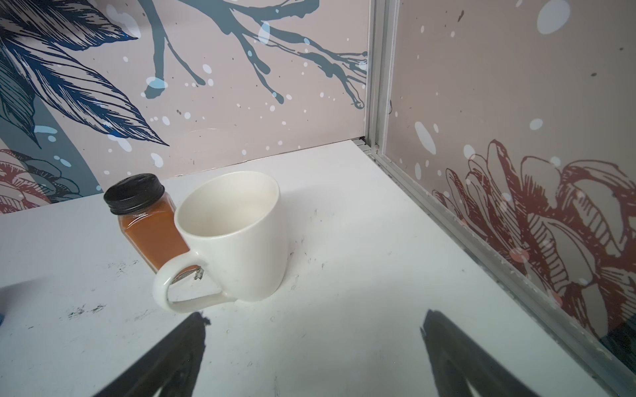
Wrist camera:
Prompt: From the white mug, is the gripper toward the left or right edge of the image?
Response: right

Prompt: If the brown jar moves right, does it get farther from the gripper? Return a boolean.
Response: false

